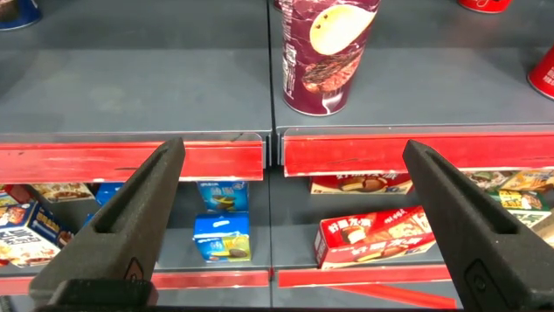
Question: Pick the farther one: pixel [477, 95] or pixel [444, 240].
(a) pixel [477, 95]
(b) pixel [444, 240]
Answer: a

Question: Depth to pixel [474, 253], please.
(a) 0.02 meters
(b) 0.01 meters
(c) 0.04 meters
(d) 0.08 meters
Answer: d

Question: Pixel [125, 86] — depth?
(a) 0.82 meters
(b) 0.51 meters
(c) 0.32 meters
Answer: c

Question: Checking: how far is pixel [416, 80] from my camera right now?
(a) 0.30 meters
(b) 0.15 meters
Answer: a

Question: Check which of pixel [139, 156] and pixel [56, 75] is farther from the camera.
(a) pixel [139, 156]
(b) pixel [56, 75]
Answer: b

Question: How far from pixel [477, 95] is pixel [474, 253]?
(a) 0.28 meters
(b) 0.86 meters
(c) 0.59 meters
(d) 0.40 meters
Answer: a

